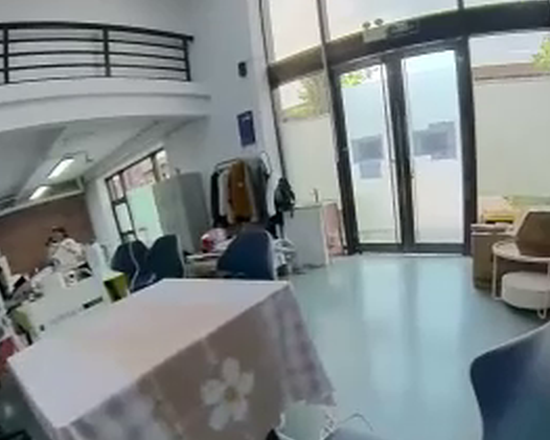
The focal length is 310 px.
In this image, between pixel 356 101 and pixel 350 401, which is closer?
pixel 350 401

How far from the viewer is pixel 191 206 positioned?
5.553 metres

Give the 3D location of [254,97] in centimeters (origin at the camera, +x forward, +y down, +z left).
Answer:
(468.6, -172.7, 33.1)

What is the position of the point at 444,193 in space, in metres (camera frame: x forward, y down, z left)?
(3.400, -0.394, -1.922)

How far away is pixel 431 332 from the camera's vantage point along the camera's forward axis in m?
1.788

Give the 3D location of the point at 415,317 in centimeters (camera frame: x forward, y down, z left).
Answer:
(205.1, 67.9, -100.4)

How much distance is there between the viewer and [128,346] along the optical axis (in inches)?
29.62

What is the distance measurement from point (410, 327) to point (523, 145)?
2.435 meters

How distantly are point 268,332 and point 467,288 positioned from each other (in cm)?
226.2

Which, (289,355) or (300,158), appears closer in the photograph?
(289,355)

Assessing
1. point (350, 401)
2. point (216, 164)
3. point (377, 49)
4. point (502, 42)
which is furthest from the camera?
point (216, 164)

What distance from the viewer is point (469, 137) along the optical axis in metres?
3.109

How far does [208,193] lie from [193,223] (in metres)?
0.563

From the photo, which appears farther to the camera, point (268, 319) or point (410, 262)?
point (410, 262)

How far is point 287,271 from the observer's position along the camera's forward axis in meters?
4.016

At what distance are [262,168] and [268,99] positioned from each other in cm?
113.5

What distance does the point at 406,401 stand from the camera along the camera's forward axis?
3.969 ft

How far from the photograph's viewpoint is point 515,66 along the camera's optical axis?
8.856 feet

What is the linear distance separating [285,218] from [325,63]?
2087 millimetres

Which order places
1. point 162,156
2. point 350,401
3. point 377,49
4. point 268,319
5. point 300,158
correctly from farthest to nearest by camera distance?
point 162,156
point 300,158
point 377,49
point 350,401
point 268,319

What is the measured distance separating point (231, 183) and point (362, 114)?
1921 mm

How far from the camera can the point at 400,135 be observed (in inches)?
143.94

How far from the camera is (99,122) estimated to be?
4.338m
